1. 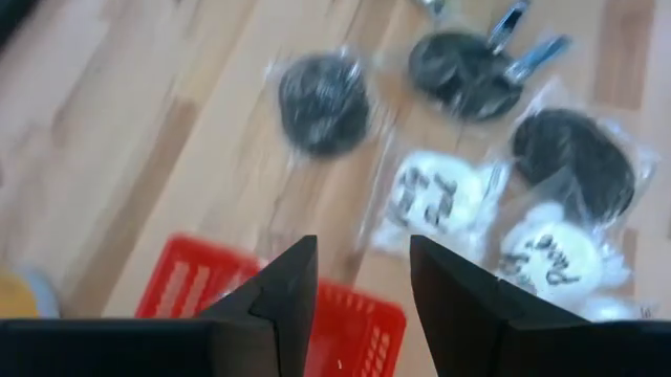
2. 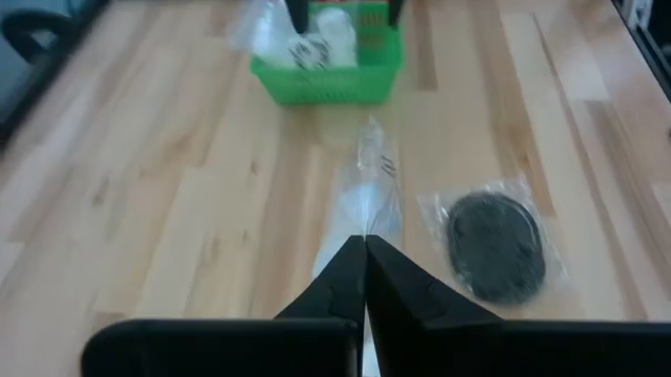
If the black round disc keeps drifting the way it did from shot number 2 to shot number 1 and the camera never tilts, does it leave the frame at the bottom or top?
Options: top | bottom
top
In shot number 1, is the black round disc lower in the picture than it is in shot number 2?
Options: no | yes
no
